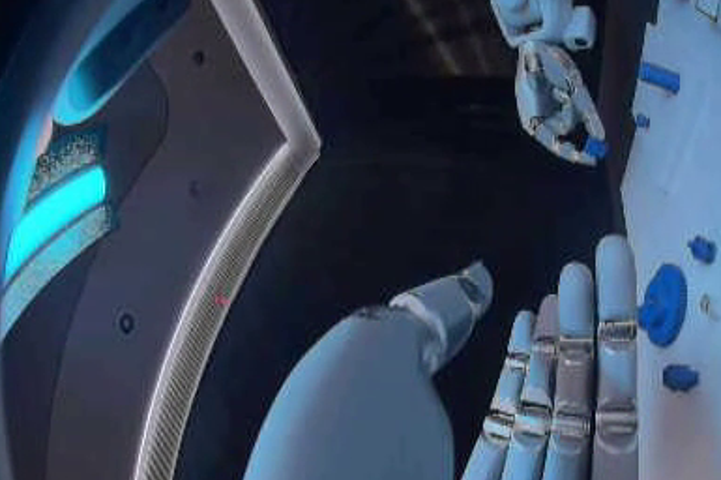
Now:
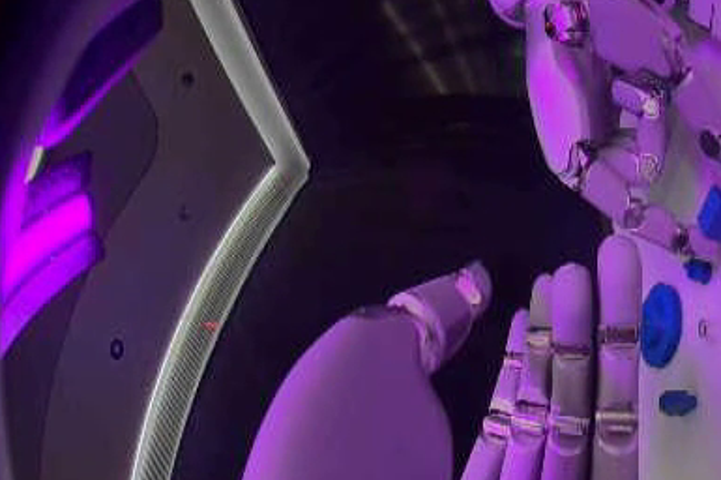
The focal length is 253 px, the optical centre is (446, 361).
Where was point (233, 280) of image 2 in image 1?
[243, 256]
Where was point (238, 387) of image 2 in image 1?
[248, 361]
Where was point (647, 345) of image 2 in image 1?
[651, 326]
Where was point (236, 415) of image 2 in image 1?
[246, 388]
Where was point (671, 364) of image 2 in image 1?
[675, 343]
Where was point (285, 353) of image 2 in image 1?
[295, 328]
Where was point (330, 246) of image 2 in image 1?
[341, 223]
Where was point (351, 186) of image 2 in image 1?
[362, 165]
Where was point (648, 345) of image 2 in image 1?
[653, 325]
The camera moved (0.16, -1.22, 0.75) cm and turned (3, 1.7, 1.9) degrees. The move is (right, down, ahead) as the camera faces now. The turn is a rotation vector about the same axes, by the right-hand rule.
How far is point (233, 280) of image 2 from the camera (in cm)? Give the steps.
In image 1: (243, 256)
Lens distortion: too large to triangulate
Depth: about 86.3 cm
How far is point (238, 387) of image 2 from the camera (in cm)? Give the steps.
In image 1: (248, 361)
Lens distortion: too large to triangulate
Depth: about 73.9 cm
